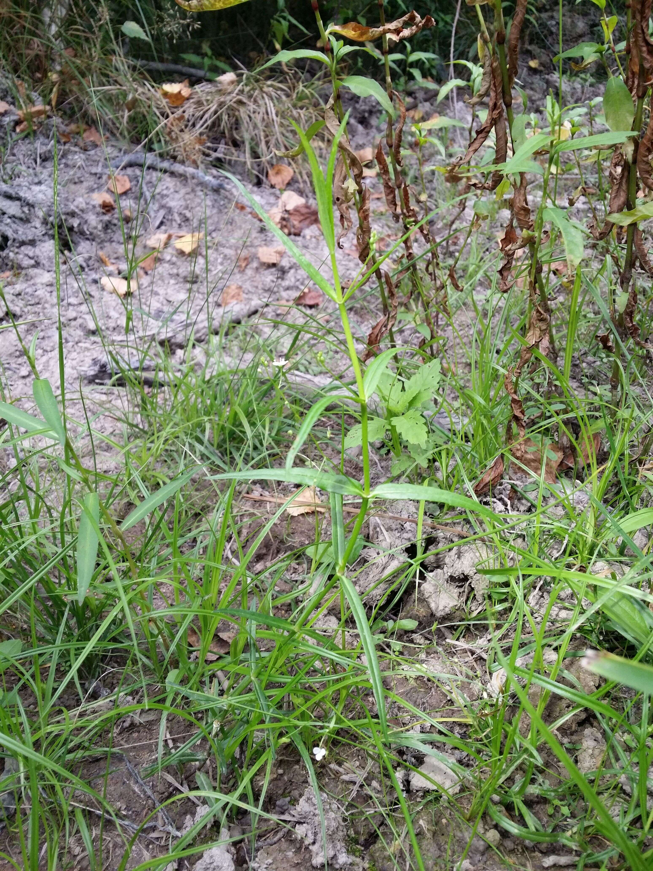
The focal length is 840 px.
The distance from the camera to the broad green leaf seen at [298, 479] is 0.515m.
Comparing how far the withered brown leaf on stem seen at [386, 29] and the narrow lance-shaped leaf seen at [87, 543] are from the camera, the farther is the withered brown leaf on stem.
The straight-line distance between the withered brown leaf on stem seen at [386, 29] and the narrow lance-shaped leaf seen at [87, 543] is 0.489m.
The camera's distance to the surface at [373, 566] comes out to 0.750m.
The distance between the lens and the surface at [441, 617] is 0.699m.
The camera is separated from the surface at [431, 588] by 0.715m.
Looking through the camera, the orange-brown fallen leaf seen at [535, 458] is about 0.776m away.
